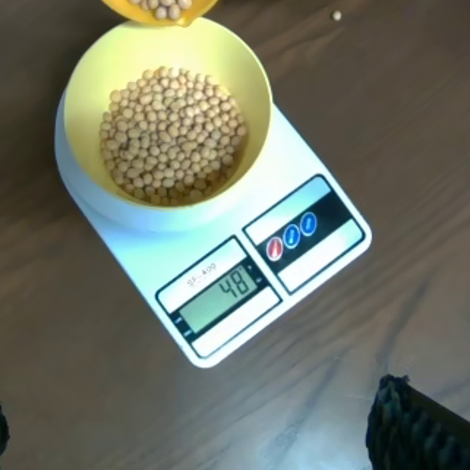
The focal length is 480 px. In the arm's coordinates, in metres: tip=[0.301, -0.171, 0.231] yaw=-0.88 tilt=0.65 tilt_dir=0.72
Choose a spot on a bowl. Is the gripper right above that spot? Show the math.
Bowl: at (82, 84)
Going straight down, the gripper lands at: (190, 362)
Error right in the image ≈ -0.064 m
Error up in the image ≈ 0.162 m
Image right, in the arm's axes = (cos(yaw), sin(yaw)) = (cos(-0.88), sin(-0.88)) = (0.637, -0.771)
Image up, in the arm's axes = (-sin(yaw), cos(yaw)) = (0.771, 0.637)
Move = error right · image right + error up · image up = -0.064 · (0.637, -0.771) + 0.162 · (0.771, 0.637) = (0.084, 0.153) m
Target = tip + move = (0.301, -0.171) + (0.084, 0.153) = (0.385, -0.018) m
Length of the move = √(0.084² + 0.153²) = 0.175 m
Lined up (within 0.02 m)? 0.175 ≥ 0.02, so no
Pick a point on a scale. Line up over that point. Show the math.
Scale: at (300, 267)
Going straight down, the gripper lands at: (190, 362)
Error right in the image ≈ 0.073 m
Error up in the image ≈ 0.064 m
Image right, in the arm's axes = (cos(yaw), sin(yaw)) = (cos(-0.88), sin(-0.88)) = (0.637, -0.771)
Image up, in the arm's axes = (-sin(yaw), cos(yaw)) = (0.771, 0.637)
Move = error right · image right + error up · image up = 0.073 · (0.637, -0.771) + 0.064 · (0.771, 0.637) = (0.096, -0.016) m
Target = tip + move = (0.301, -0.171) + (0.096, -0.016) = (0.397, -0.187) m
Length of the move = √(0.096² + (-0.016)²) = 0.097 m
Lined up already (within 0.02 m)? 0.097 ≥ 0.02, so no
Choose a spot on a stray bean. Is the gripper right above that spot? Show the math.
Stray bean: at (340, 15)
Going straight down, the gripper lands at: (190, 362)
Error right in the image ≈ 0.114 m
Error up in the image ≈ 0.262 m
Image right, in the arm's axes = (cos(yaw), sin(yaw)) = (cos(-0.88), sin(-0.88)) = (0.637, -0.771)
Image up, in the arm's axes = (-sin(yaw), cos(yaw)) = (0.771, 0.637)
Move = error right · image right + error up · image up = 0.114 · (0.637, -0.771) + 0.262 · (0.771, 0.637) = (0.275, 0.079) m
Target = tip + move = (0.301, -0.171) + (0.275, 0.079) = (0.576, -0.092) m
Length of the move = √(0.275² + 0.079²) = 0.286 m
Lined up (within 0.02 m)? 0.286 ≥ 0.02, so no
